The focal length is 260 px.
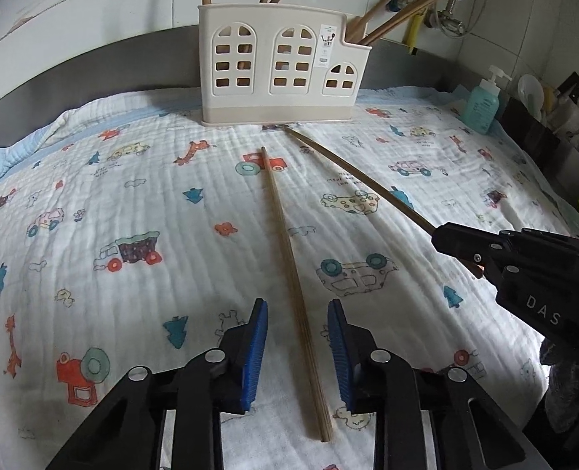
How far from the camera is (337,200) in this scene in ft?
0.666

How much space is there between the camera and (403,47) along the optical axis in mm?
383

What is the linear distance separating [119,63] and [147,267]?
1.035ft

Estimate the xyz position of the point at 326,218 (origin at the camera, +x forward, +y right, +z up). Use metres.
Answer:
(0.189, 0.027, 0.012)

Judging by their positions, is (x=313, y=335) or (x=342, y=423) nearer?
(x=342, y=423)

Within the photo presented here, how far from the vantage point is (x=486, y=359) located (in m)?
0.122

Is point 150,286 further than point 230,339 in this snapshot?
Yes

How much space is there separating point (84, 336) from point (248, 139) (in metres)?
0.228

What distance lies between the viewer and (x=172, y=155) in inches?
8.85

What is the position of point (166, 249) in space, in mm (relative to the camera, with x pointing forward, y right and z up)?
(158, -81, -9)

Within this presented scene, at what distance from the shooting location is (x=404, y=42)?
39.6 cm

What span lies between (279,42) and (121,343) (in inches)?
11.05

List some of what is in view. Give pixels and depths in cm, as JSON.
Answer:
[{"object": "teal soap bottle", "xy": [481, 104], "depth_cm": 36.9}, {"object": "cream utensil holder", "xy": [280, 64], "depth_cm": 22.7}]

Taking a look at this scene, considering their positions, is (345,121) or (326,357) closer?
(326,357)

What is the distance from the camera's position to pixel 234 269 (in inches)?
6.09

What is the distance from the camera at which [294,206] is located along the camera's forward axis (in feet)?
0.637

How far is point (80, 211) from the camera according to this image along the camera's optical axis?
169 mm

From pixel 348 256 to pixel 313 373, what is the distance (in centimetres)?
8.0
